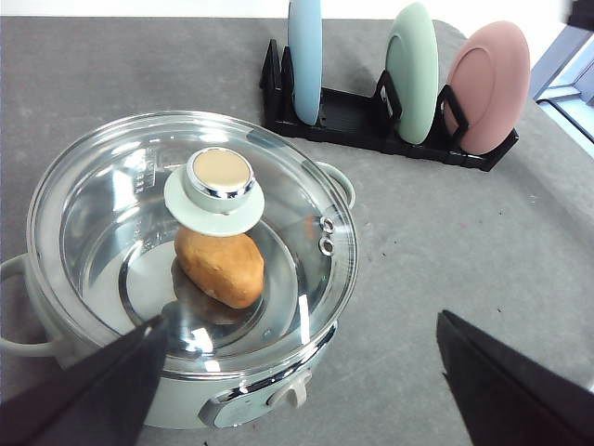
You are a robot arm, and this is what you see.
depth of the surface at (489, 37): 61.3 centimeters
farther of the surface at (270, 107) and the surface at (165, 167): the surface at (270, 107)
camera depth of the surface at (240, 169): 29.4 centimeters
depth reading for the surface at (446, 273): 56.8 centimeters
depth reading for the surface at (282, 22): 84.5 centimeters
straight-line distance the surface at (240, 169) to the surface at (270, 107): 34.1 centimeters
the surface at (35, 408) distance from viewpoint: 7.7 centimeters
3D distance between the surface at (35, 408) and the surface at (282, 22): 88.2 centimeters
